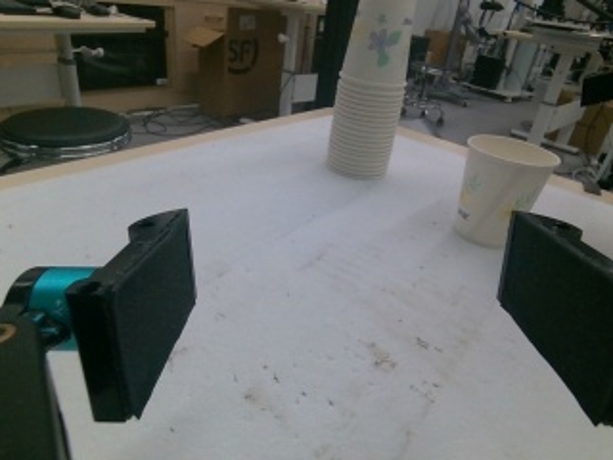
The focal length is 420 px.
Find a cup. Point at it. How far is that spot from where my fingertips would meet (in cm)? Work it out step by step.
Where the fingertips would meet: at (345, 257), depth ≈ 11.4 cm
Cup: at (504, 190), depth ≈ 33.1 cm
Forward = object depth - fingertip depth = 33.1 - 11.4 = 21.7 cm
Right of the fingertips ≈ 14.5 cm
Down from the fingertips ≈ -3.9 cm
Distance = √(forward² + right² + down²) = √(21.7² + 14.5² + (-3.9)²) = 26.4 cm
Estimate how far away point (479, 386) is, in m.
0.227
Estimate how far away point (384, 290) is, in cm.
29.1
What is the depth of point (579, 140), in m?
2.995
